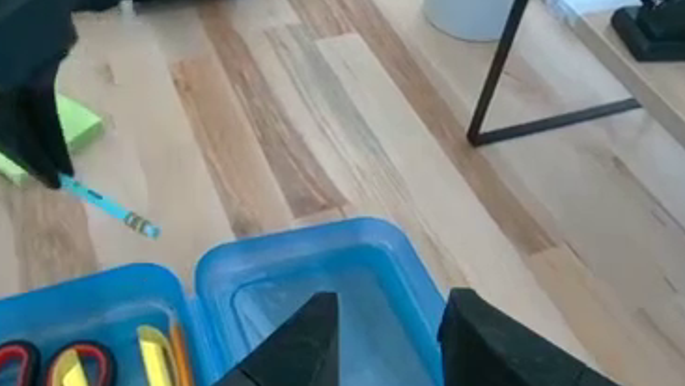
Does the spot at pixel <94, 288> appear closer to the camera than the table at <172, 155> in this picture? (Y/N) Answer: Y.
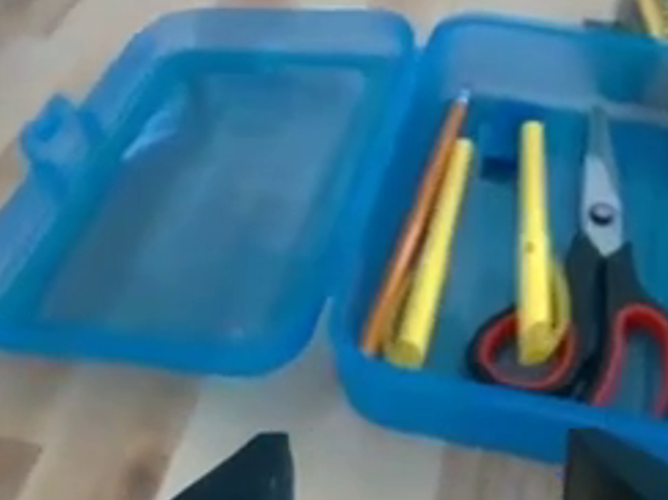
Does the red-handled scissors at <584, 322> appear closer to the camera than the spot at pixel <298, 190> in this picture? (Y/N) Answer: Y.
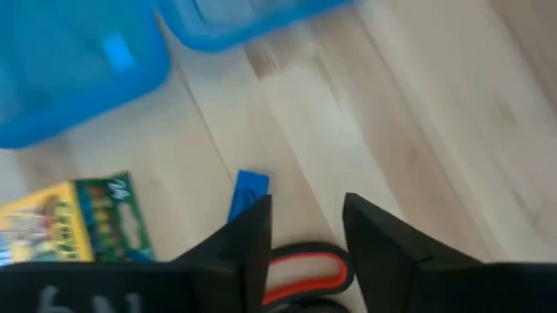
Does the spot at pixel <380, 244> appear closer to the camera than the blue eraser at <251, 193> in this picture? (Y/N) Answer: Y.
